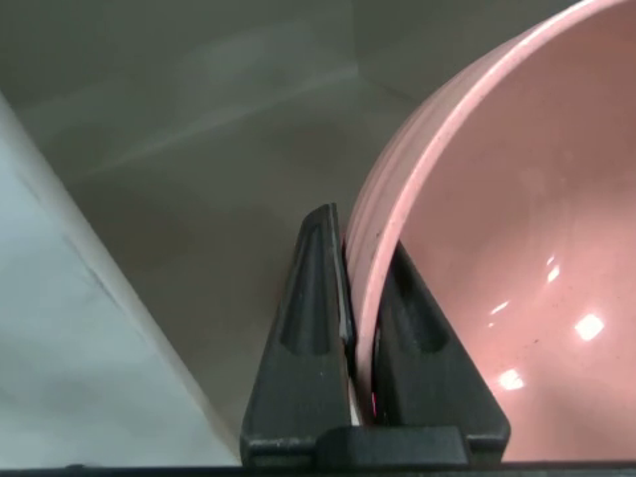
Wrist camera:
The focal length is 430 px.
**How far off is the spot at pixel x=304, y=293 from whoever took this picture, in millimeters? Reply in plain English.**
I'd estimate 85 mm.

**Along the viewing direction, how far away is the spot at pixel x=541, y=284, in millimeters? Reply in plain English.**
Maybe 156 mm.

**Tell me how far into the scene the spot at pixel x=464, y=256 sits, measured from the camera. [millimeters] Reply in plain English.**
Depth: 146 mm.

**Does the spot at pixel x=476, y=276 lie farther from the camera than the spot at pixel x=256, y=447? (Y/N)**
Y.

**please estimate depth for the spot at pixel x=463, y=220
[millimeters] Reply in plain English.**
It's roughly 140 mm from the lens.

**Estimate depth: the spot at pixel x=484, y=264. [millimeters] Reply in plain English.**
Around 150 mm.

